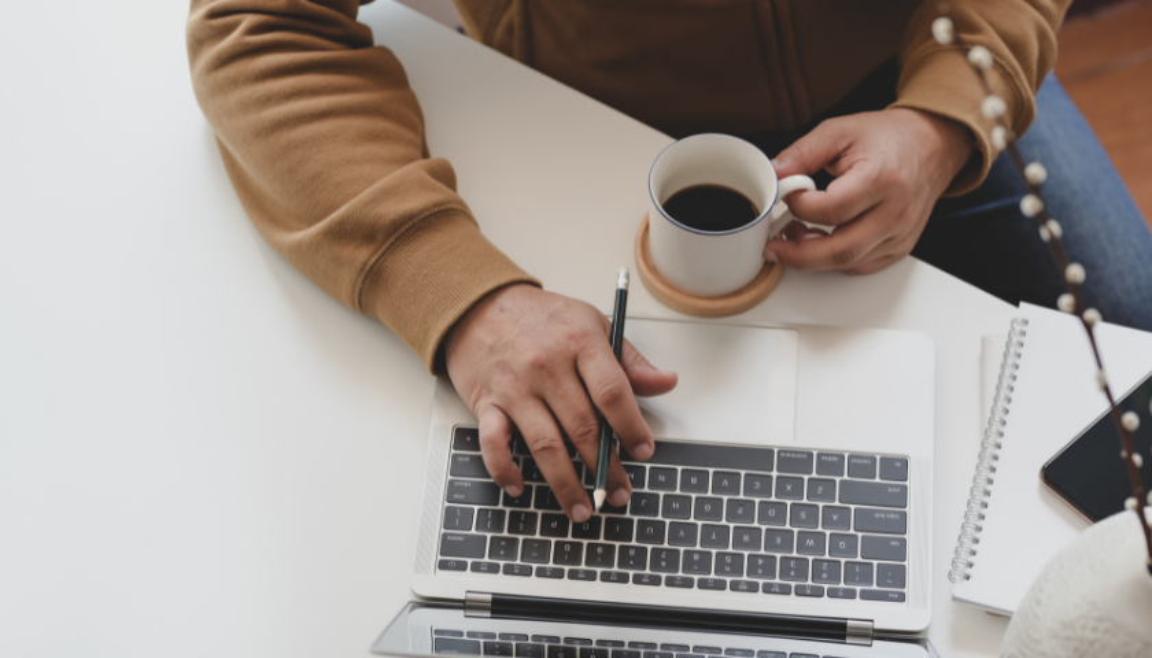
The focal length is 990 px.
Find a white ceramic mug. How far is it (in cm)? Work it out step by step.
Pixel: (716, 248)
Endpoints: (691, 294), (737, 137)
Apparent size = sqrt((737 - 691)**2 + (294 - 137)**2) = 164 px
Actual size ~ 9.5 cm
Distance from the camera = focal length * actual size / apparent size = 990 * 9.5 / 164 = 57.3 cm
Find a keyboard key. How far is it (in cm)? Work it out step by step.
Pixel: (711, 457)
Endpoints: (621, 454), (772, 459)
Apparent size = sqrt((772 - 621)**2 + (459 - 454)**2) = 151 px
Actual size ~ 9.0 cm
Distance from the camera = focal length * actual size / apparent size = 990 * 9.0 / 151 = 59.0 cm
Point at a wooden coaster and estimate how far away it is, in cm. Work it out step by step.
Pixel: (698, 302)
Endpoints: (641, 273), (767, 298)
Apparent size = sqrt((767 - 641)**2 + (298 - 273)**2) = 128 px
Actual size ~ 8.1 cm
Distance from the camera = focal length * actual size / apparent size = 990 * 8.1 / 128 = 62.6 cm
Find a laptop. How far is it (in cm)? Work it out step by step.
Pixel: (702, 507)
Endpoints: (414, 581), (929, 446)
Apparent size = sqrt((929 - 414)**2 + (581 - 446)**2) = 532 px
Actual size ~ 31.1 cm
Distance from the camera = focal length * actual size / apparent size = 990 * 31.1 / 532 = 57.9 cm
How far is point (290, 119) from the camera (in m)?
0.632
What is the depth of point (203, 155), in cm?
68.8
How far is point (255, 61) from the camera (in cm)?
64.1
